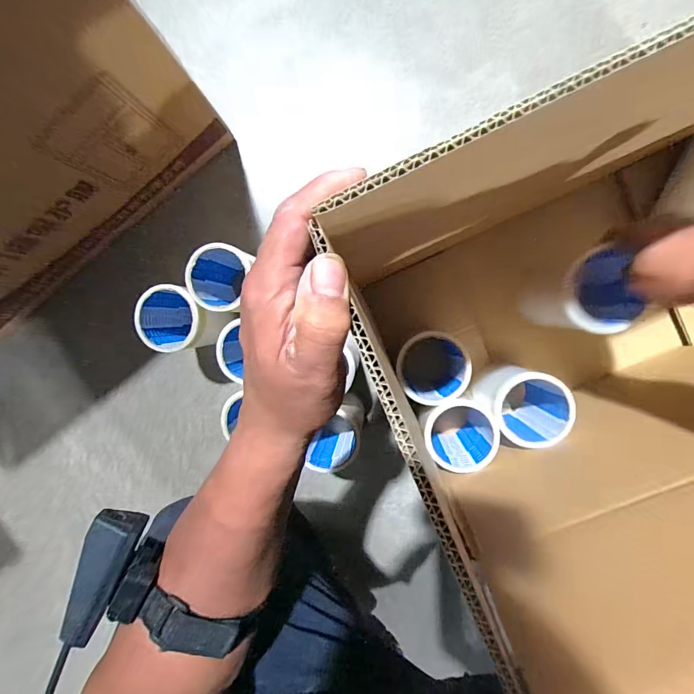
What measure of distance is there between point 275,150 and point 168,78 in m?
0.180

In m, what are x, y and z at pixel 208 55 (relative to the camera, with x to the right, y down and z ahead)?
(-0.228, -0.482, 0.639)

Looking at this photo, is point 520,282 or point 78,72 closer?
point 78,72

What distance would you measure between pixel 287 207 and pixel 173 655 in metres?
0.270

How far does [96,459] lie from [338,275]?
0.722 m

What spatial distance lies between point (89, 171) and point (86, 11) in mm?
179

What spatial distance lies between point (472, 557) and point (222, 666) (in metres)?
0.209

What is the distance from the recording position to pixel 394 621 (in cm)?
68.0

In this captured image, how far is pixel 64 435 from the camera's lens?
689 millimetres

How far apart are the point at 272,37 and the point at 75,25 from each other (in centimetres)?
33.7

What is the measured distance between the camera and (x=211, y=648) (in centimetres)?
23.3

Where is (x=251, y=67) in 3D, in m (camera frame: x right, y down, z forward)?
(-0.157, -0.459, 0.635)

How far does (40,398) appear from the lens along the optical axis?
71.3 cm

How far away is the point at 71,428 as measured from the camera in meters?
0.698

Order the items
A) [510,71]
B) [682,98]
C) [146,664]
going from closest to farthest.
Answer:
1. [146,664]
2. [682,98]
3. [510,71]

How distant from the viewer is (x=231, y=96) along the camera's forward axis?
0.624 m

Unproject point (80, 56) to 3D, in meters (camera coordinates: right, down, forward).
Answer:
(-0.284, -0.309, 0.411)

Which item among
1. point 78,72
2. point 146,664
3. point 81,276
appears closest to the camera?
point 146,664

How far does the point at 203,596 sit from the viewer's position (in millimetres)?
233

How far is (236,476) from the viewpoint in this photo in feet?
0.725

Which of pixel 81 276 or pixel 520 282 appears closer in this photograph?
pixel 520 282

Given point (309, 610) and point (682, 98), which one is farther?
point (682, 98)

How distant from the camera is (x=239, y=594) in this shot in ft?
0.775
